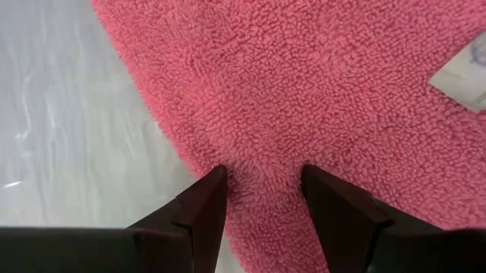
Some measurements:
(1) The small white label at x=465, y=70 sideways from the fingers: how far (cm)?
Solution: Right: 7.5 cm
